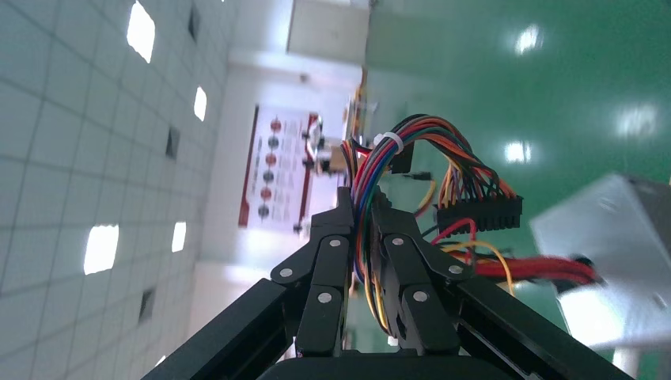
(1) How far is the point at <221, 289> from me, looking through this camera in cm?
Solution: 632
(2) How far off is the point at <246, 42> from whoever took this picture in cm?
Solution: 638
(3) Distance between the point at <221, 289> and the point at <246, 42> please
Answer in cm.
Solution: 460
